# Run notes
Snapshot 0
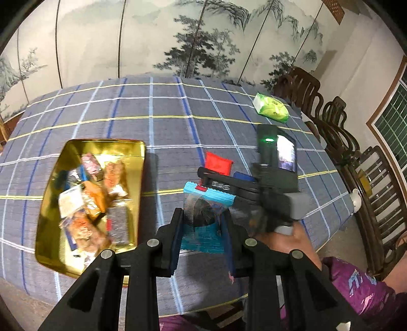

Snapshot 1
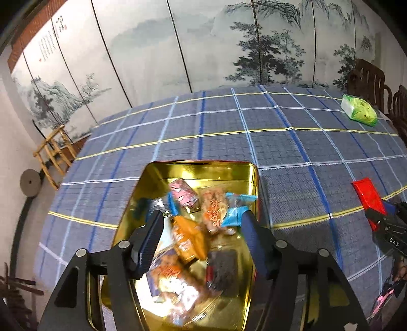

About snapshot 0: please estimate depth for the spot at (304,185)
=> 381 millimetres
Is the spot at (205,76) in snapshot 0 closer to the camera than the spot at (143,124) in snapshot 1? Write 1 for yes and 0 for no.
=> 0
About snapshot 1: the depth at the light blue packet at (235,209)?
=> 182 millimetres
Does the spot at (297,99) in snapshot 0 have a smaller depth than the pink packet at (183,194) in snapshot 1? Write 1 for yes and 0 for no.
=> 0
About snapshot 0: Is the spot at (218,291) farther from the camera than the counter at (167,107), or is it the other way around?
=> the counter at (167,107)
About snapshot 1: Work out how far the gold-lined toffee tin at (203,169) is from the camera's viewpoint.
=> 241 millimetres
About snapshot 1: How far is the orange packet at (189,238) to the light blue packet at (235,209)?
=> 63 millimetres
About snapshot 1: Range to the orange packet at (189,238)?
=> 167 millimetres
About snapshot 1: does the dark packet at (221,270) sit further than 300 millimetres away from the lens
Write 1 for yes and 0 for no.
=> 0
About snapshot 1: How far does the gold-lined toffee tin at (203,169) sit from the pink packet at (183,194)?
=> 52 millimetres
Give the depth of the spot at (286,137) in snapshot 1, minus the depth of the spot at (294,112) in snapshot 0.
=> -383 millimetres
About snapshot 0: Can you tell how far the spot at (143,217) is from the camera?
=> 236 millimetres
